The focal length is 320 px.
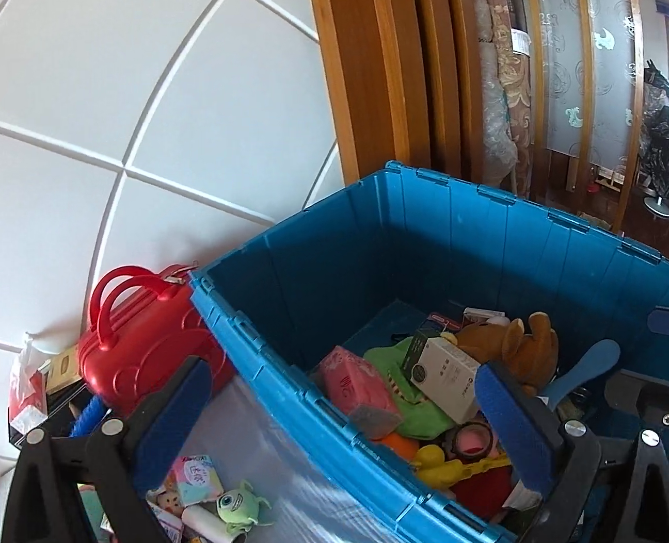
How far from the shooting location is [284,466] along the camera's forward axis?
16.12 inches

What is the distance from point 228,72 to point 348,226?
34.6 centimetres

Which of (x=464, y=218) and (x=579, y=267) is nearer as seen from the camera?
(x=579, y=267)

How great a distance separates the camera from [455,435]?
323 millimetres

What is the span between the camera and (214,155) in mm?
509

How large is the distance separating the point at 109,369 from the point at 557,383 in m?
0.61

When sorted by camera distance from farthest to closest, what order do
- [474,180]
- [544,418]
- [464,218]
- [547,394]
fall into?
[474,180]
[464,218]
[547,394]
[544,418]

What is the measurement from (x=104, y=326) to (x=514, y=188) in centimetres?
114.5

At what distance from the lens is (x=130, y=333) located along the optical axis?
1.261ft

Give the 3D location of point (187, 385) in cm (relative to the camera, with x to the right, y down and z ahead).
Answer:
(-4.8, 3.7, 9.1)

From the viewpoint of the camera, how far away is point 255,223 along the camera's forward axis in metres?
0.62

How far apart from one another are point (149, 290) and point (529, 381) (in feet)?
1.85

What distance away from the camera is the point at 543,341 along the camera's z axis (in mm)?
342

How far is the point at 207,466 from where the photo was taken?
0.39 metres

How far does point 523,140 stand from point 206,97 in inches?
37.35

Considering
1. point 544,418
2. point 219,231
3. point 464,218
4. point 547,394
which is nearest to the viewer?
point 544,418

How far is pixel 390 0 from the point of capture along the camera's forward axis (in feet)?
1.36

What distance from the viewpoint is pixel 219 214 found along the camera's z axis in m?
0.56

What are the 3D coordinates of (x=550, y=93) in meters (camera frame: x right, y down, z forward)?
(0.796, -0.663, 0.837)

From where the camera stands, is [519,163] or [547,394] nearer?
[547,394]

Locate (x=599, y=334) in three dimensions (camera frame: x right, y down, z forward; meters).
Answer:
(0.380, 0.092, 0.334)

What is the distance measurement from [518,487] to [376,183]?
1.600ft

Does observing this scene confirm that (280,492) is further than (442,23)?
No
